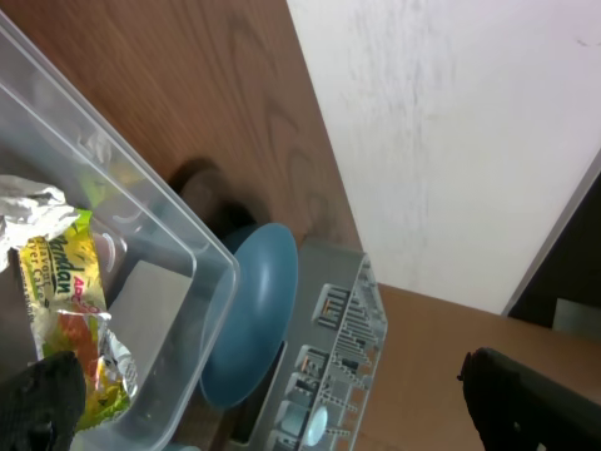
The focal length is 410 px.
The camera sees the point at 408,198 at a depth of 75.7 centimeters.
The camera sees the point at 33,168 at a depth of 23.0 centimeters.
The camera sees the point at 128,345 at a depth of 27.8 centimeters.
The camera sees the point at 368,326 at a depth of 92.9 centimeters.
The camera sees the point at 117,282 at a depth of 30.1 centimeters.
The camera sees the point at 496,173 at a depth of 61.8 centimeters.
